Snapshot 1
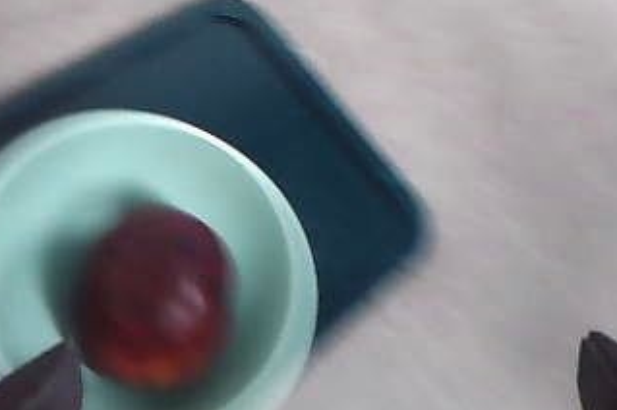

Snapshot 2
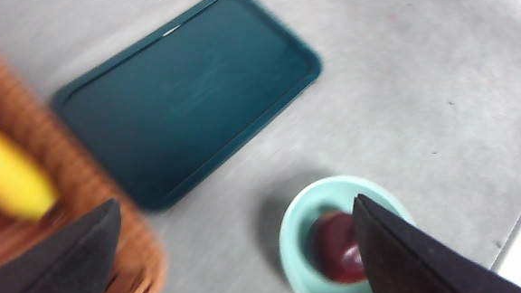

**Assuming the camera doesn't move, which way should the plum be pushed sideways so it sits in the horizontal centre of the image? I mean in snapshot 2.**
left

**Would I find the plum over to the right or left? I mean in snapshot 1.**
left

